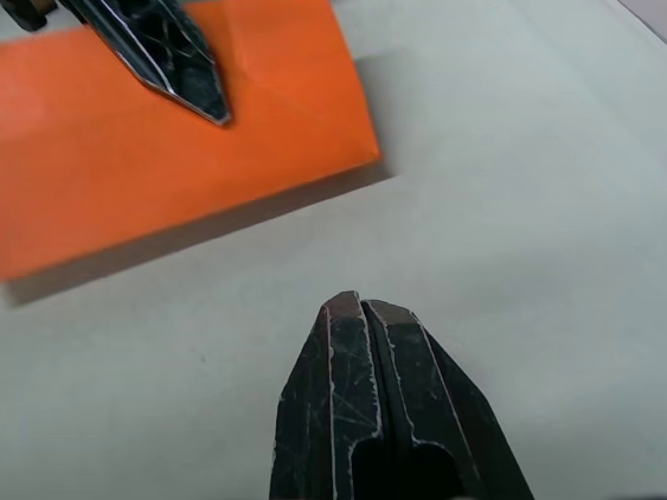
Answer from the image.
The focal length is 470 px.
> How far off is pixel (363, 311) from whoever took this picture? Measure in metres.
0.083 m
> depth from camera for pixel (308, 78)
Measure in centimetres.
15.9 cm
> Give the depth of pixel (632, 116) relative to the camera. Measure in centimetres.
19.3 cm
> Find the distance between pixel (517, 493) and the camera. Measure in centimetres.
5.6 cm
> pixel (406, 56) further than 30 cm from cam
nope
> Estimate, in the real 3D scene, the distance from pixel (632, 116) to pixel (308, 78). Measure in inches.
5.4 in
